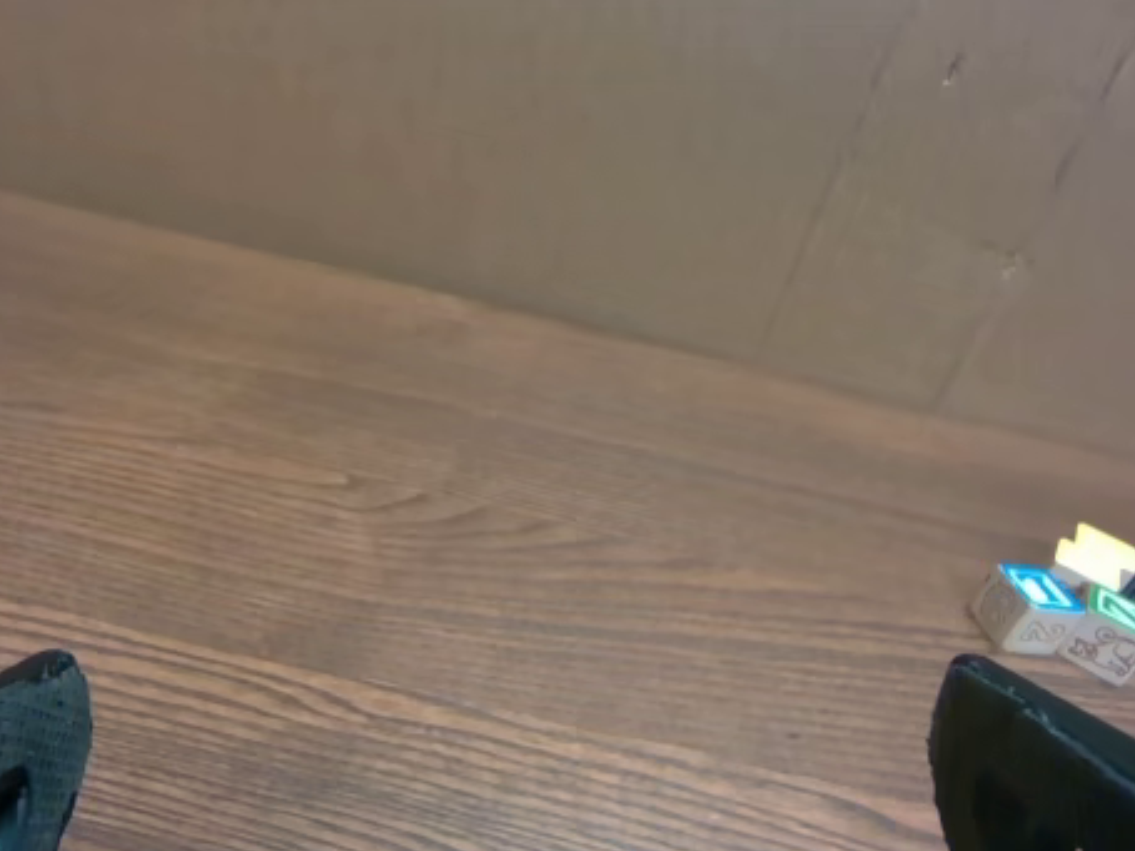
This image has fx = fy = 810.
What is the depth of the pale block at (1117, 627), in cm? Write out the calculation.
Real size ≈ 3.7 cm
Edges: (1095, 672), (1130, 602)
Size in pixels = √((1130 - 1095)² + (672 - 602)²) = 78 px
Depth = focal length × real size / size in pixels = 810 × 3.7 / 78 = 38.4 cm
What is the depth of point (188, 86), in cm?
58.3
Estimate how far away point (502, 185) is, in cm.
58.8
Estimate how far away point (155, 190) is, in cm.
62.5
